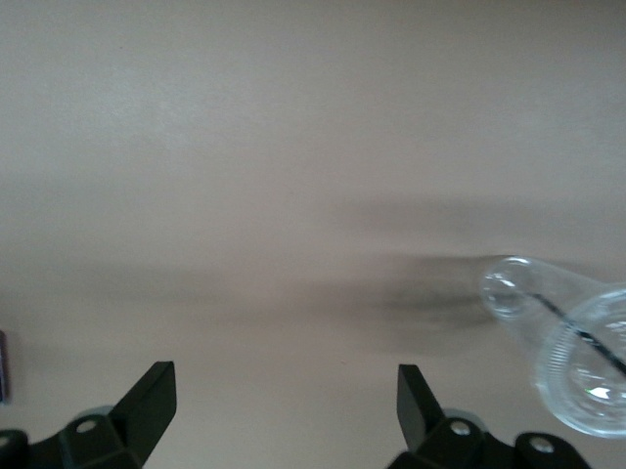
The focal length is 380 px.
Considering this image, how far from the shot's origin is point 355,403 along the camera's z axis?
394mm

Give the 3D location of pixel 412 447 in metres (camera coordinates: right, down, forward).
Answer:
(0.032, 0.071, 0.126)

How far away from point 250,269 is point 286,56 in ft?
0.64

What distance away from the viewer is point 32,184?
13.93 inches

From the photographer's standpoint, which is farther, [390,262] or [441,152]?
[390,262]

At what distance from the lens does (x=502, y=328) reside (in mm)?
374

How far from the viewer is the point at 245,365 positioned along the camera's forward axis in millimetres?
388

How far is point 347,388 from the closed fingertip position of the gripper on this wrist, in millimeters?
251

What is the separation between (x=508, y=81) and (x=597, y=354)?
22.9cm

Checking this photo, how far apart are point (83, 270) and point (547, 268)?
0.45 m

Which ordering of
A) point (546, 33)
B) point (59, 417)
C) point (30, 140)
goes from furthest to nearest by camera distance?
point (59, 417), point (30, 140), point (546, 33)

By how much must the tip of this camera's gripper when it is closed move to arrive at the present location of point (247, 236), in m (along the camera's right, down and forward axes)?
(-0.053, -0.059, 0.196)

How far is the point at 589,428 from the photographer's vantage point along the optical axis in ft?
0.76

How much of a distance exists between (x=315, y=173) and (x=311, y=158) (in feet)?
0.04

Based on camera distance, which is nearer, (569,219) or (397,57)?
(397,57)

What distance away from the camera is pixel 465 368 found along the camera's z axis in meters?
0.38

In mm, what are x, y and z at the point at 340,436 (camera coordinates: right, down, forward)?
(27, 215, 403)

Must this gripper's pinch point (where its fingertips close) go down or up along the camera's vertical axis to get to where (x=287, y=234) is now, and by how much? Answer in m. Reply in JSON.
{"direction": "up", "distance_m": 0.061}

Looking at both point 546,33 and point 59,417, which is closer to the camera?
point 546,33

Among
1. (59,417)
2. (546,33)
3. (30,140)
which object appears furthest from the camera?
(59,417)

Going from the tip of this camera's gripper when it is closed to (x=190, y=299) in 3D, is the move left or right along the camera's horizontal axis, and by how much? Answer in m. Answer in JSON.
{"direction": "left", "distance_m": 0.113}

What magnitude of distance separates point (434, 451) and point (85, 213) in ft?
1.22

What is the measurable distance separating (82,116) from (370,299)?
1.036 ft

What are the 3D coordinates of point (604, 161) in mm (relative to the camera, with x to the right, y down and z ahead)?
(261, -67, 337)

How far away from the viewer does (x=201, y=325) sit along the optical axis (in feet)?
1.25

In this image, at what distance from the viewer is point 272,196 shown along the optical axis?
0.35 m

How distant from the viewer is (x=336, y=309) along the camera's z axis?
1.221 feet
